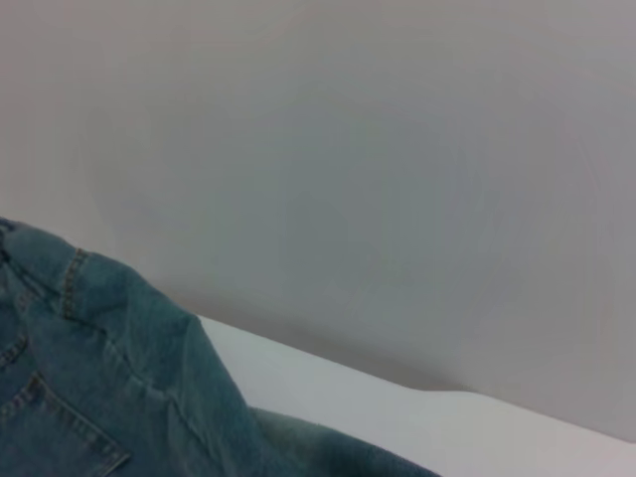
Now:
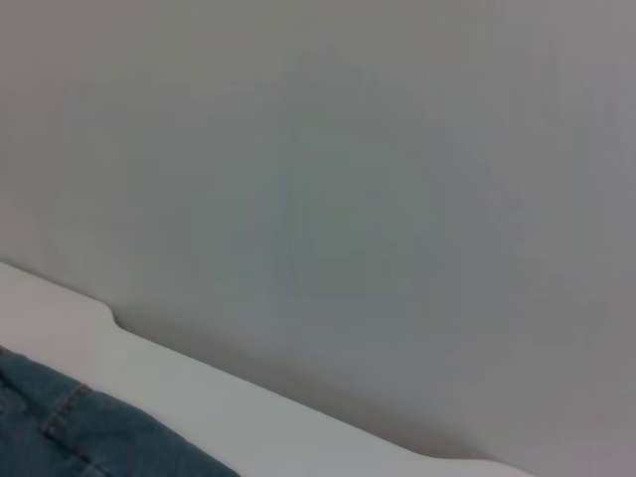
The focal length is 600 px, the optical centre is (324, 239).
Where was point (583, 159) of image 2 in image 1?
[532, 134]
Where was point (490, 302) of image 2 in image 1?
[465, 256]
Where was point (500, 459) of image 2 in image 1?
[480, 389]
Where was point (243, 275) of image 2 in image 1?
[261, 246]
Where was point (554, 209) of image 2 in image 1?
[512, 175]
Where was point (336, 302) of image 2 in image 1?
[340, 265]
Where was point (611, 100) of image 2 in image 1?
[551, 86]
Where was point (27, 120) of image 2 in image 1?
[67, 120]
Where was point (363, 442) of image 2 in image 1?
[365, 380]
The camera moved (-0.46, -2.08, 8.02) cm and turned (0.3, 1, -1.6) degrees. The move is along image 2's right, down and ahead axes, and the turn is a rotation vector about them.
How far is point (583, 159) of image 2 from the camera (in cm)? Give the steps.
In image 1: (532, 134)
Lens distortion: small
Corrected for the turn = (532, 134) rotated by (-0.3, -1, 1.6) degrees = (523, 144)
Disparity in x = 523 - 583 = -60 px
Pixels from centre = 523 - 324 = 199 px
Depth = (focal length × move right - pixels from centre × move ahead) / disparity = (600 × (-0.46) - 199 × 8.02) / (-60) = (-276 - 1595.98) / (-60) = -1871.98 / (-60) = 31.2 cm
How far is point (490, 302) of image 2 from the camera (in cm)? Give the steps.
In image 1: (465, 256)
Lens distortion: small
Corrected for the turn = (465, 256) rotated by (-0.3, -1, 1.6) degrees = (453, 263)
Disparity in y = 263 - 302 = -39 px
Pixels from centre = 263 - 239 = 24 px
Depth = (focal length × move down - pixels from centre × move ahead) / disparity = (600 × (-2.08) - 24 × 8.02) / (-39) = (-1248 - 192.48) / (-39) = -1440.48 / (-39) = 36.9 cm
